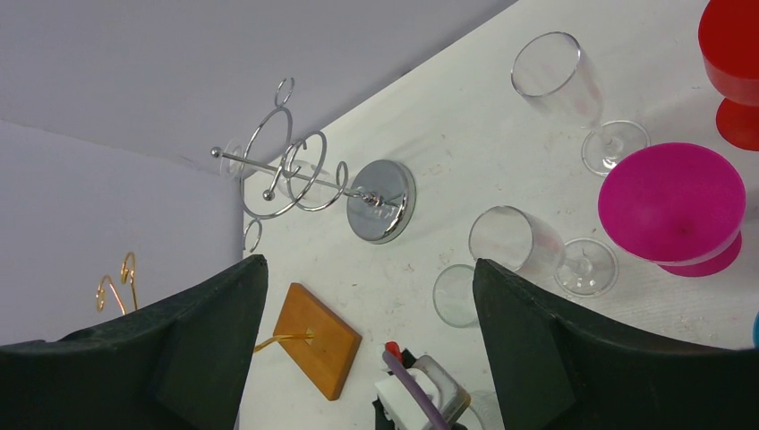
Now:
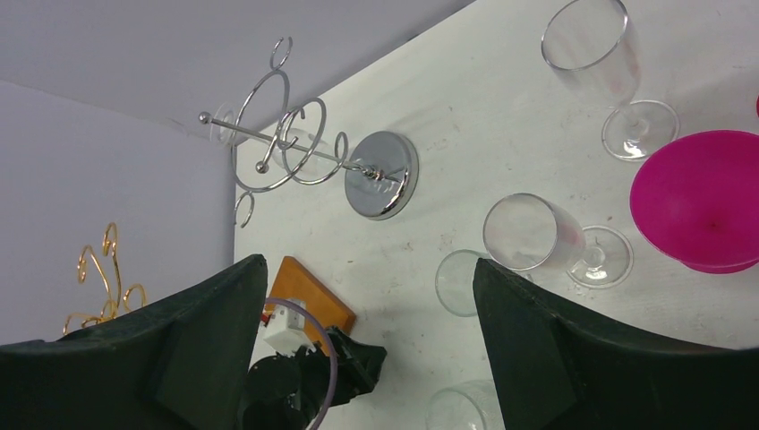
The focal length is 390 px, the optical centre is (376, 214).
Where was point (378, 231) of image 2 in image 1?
[379, 254]
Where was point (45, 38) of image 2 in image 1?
[71, 88]
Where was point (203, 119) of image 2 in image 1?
[215, 153]
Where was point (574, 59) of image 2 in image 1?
[541, 87]
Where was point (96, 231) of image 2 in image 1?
[114, 262]
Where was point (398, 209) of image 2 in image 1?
[398, 232]
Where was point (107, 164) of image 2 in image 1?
[123, 200]
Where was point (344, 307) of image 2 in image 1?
[349, 329]
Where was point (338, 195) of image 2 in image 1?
[341, 222]
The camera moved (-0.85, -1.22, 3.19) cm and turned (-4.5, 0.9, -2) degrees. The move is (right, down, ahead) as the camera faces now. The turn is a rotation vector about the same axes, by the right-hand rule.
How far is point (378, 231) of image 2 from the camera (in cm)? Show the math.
Match in image 1: (379, 254)
Lens distortion: small
Corrected for the turn = (379, 254) rotated by (4.5, -0.9, 2) degrees = (372, 223)
Shift in y = 223 - 231 = -8 px, too small to triangulate
Depth by eye: about 63.4 cm
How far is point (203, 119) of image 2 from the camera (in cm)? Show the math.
Match in image 1: (215, 153)
Lens distortion: small
Corrected for the turn = (215, 153) rotated by (4.5, -0.9, 2) degrees = (208, 115)
Shift in x = 208 - 203 = 5 px, too small to triangulate
Depth by eye: about 41.8 cm
